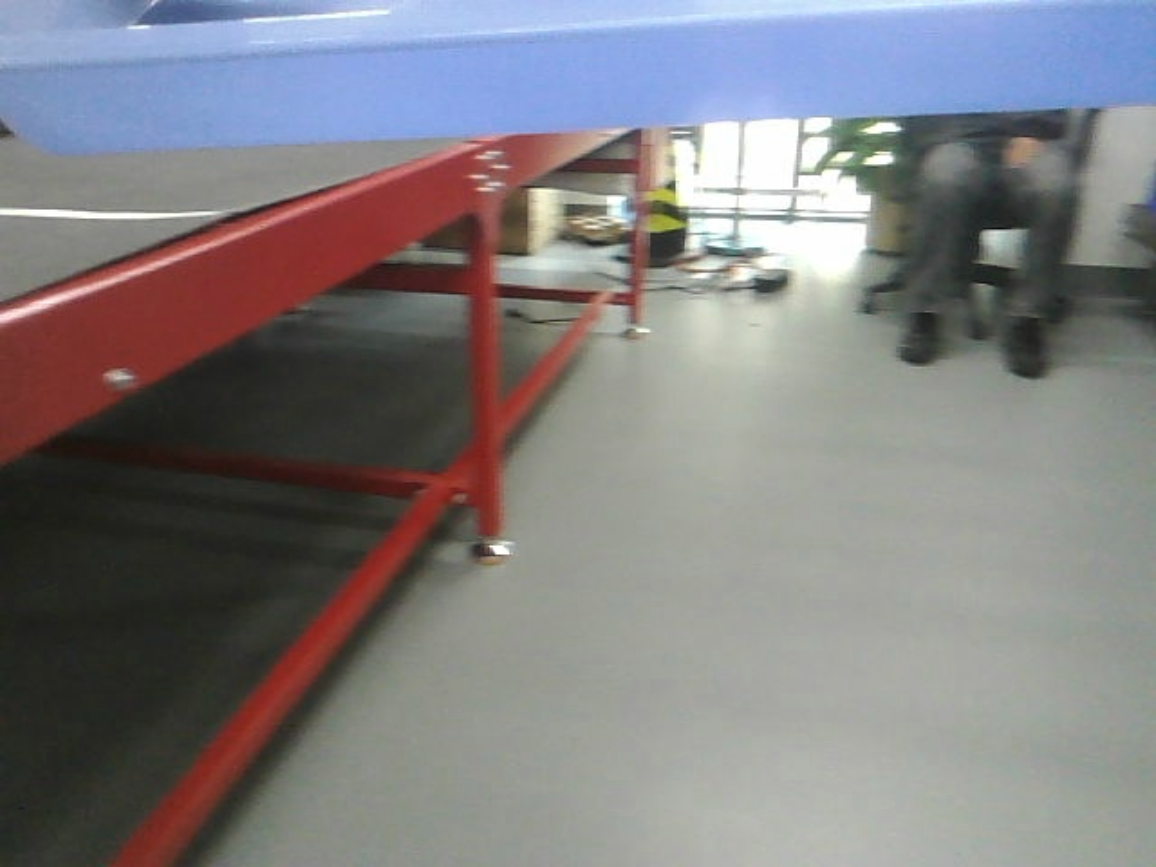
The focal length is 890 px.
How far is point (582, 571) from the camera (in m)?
1.711
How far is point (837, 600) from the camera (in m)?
1.605
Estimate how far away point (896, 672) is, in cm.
141.1
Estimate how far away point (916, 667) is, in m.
1.416
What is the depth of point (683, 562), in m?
1.732
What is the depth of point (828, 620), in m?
1.545
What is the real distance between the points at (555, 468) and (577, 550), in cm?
33.8
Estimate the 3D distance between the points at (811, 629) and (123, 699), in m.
1.122
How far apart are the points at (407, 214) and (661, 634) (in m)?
0.827
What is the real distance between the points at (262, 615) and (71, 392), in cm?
104.3
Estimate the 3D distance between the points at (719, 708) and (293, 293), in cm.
88.6
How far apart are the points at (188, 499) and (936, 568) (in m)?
1.564
